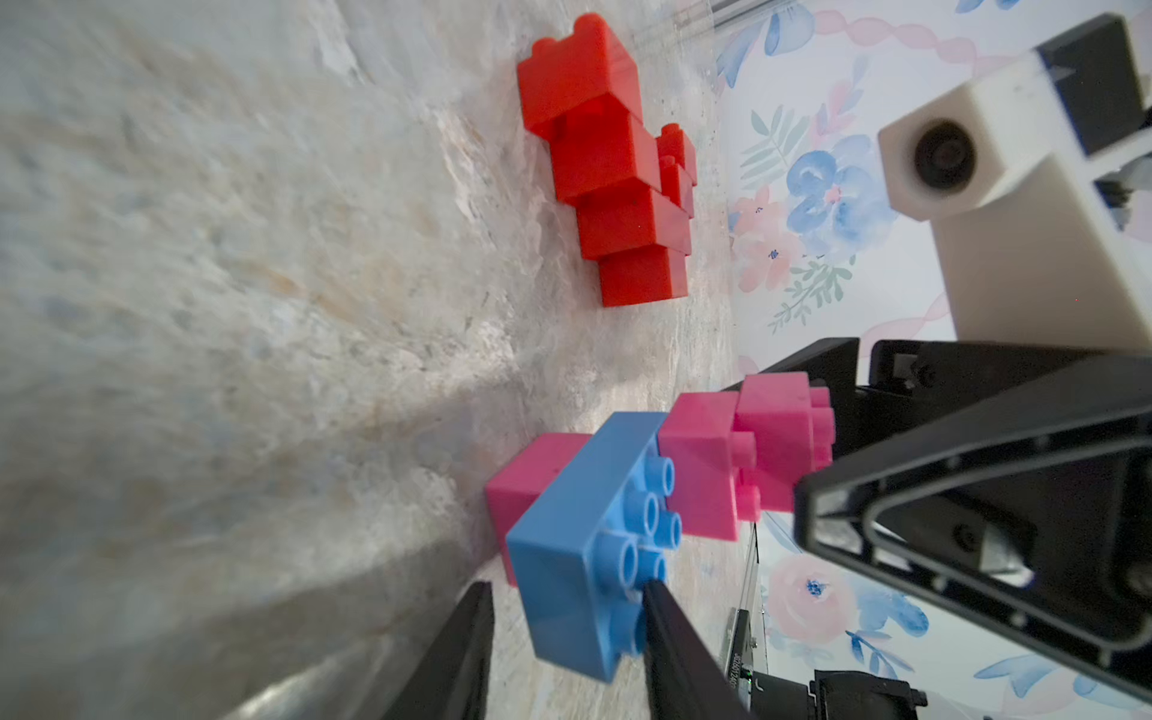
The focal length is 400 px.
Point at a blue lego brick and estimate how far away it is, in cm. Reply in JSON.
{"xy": [579, 561], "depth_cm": 7.5}
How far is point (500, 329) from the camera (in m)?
0.117
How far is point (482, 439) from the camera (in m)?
0.109
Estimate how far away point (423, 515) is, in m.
0.091
